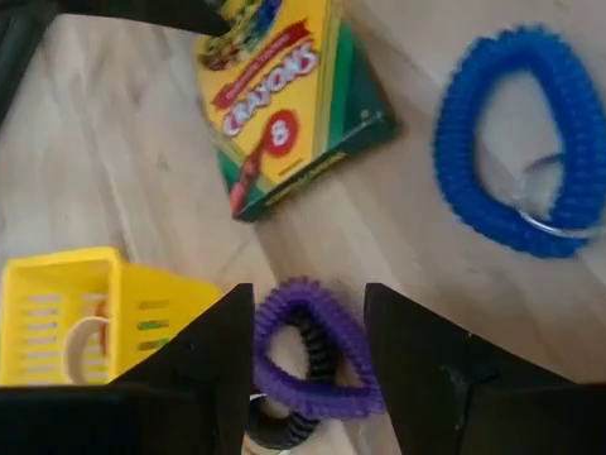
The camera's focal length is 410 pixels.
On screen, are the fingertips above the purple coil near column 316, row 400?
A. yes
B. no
A
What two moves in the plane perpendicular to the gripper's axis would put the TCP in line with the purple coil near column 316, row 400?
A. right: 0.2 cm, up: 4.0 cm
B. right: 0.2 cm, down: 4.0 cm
B
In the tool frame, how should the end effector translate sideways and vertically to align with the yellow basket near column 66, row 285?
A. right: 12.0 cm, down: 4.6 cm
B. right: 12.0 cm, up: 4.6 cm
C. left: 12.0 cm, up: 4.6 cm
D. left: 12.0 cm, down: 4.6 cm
D
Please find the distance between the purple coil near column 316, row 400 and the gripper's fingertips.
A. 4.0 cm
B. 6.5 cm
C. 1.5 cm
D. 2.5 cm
A
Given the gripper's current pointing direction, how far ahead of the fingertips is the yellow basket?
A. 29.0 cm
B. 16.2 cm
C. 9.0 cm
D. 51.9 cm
C
